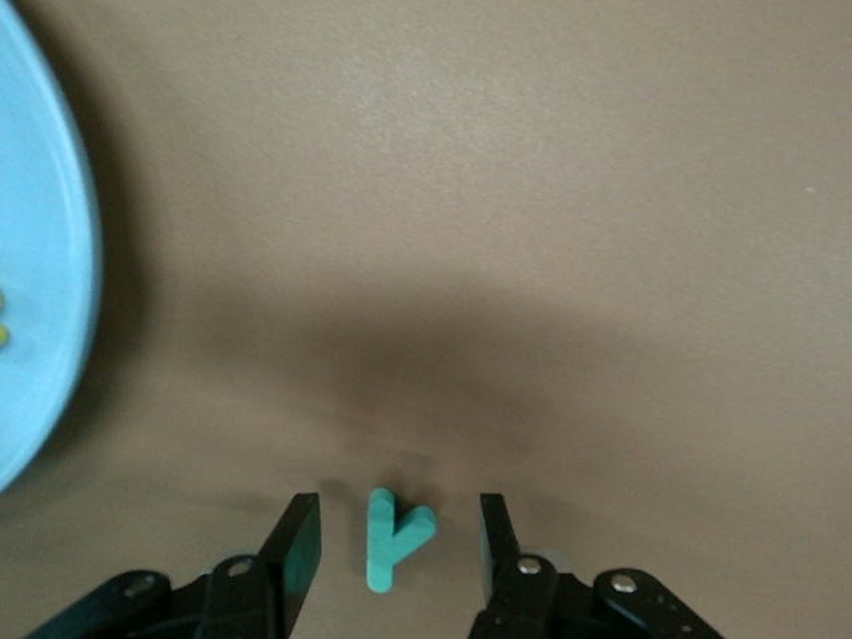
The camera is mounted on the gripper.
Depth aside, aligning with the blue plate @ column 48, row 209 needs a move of 10.0 cm to the left and 9.7 cm up.
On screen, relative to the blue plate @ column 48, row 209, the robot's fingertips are lower.
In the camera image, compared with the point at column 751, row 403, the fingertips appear lower.
